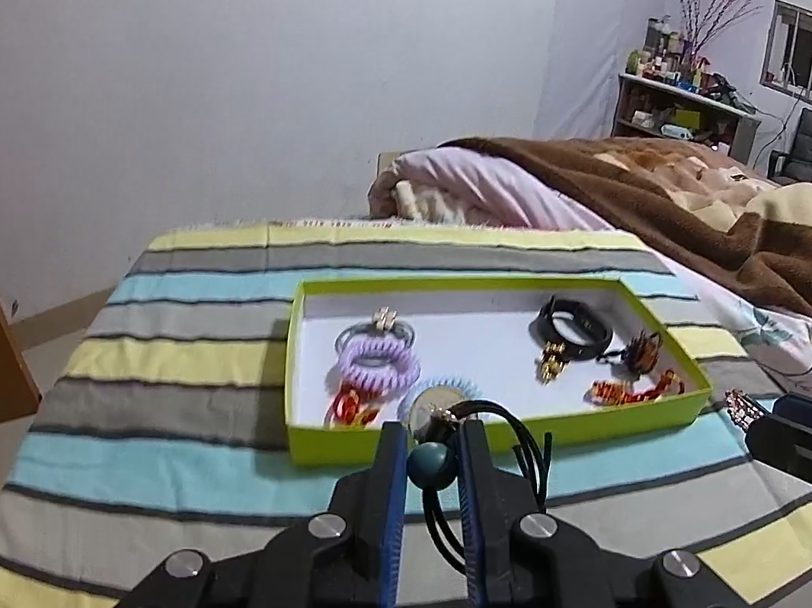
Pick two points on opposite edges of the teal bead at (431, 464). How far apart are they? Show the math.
True span: about 1.2 cm
Edges: (431, 441), (431, 488)
Apparent span = 488 - 441 = 47 px
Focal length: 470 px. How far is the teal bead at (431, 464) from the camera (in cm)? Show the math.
Distance from the camera = focal length * true span / apparent span = 470 * 1.2 / 47 = 12.0 cm
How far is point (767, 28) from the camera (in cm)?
169.8
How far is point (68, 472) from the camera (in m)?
0.21
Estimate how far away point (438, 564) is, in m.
0.21
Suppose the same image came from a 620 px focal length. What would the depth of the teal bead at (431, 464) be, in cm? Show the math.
Distance from the camera = focal length * true span / apparent span = 620 * 1.2 / 47 = 15.8 cm
